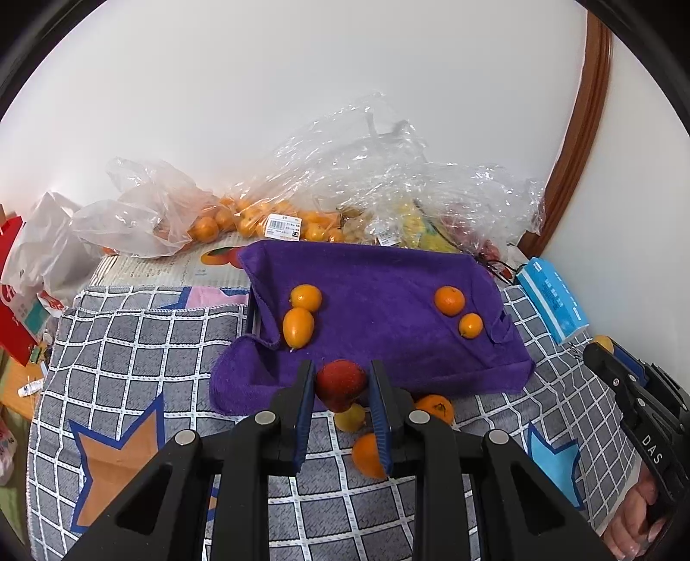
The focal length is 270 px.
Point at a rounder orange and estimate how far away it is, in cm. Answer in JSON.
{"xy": [305, 297], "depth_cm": 28.3}
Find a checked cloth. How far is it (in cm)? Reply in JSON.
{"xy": [142, 345], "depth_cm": 23.0}
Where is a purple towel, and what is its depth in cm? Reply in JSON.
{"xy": [380, 302], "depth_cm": 33.4}
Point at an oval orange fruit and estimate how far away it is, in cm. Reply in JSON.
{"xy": [298, 327], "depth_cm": 25.6}
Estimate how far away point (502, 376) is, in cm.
25.2
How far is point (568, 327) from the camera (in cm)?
31.3
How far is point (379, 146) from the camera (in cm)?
37.6
